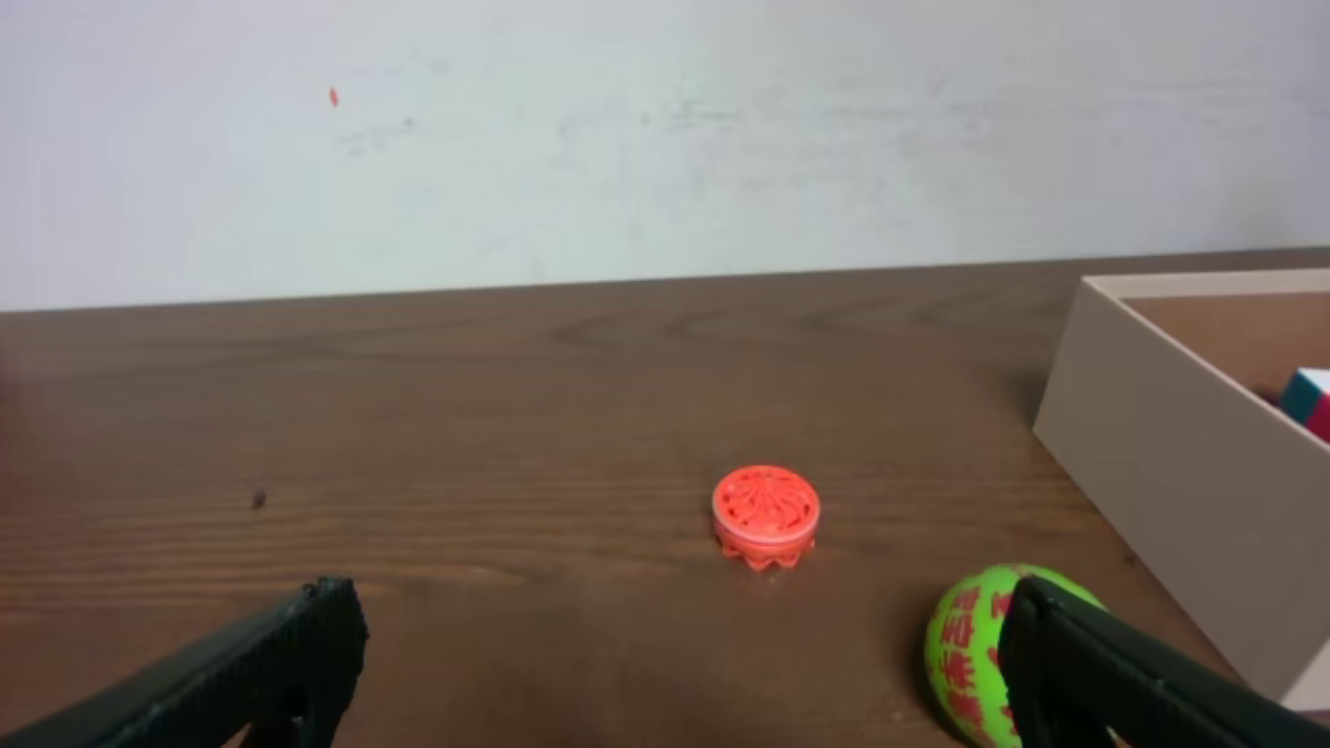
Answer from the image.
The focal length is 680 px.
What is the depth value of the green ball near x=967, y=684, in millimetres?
about 227 millimetres
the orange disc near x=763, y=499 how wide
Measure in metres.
about 0.050 metres
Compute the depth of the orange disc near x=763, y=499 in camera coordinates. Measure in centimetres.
about 33.3 centimetres
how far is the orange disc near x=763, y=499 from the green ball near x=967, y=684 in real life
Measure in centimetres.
about 12.7 centimetres
